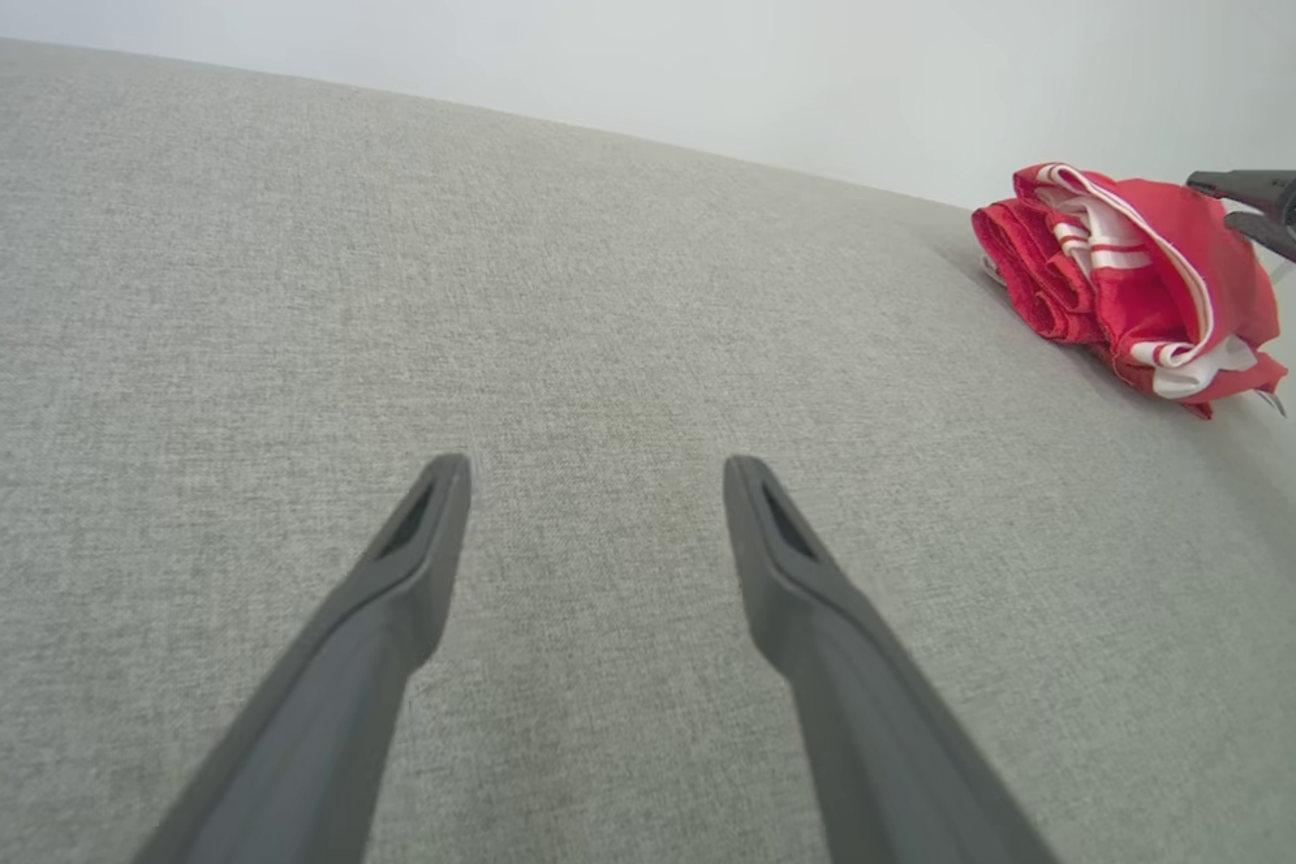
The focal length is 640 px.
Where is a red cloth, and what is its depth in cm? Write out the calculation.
Position in the image: (1133, 280)
Edges: (1007, 200), (1263, 342)
Size in the image = sqrt((1263 - 1007)**2 + (342 - 200)**2) = 293 px
Real size ~ 15.1 cm
Depth = focal length * real size / size in the image = 640 * 15.1 / 293 = 33.0 cm
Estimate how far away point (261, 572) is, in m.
0.131
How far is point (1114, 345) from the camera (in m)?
0.304
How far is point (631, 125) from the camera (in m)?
0.538
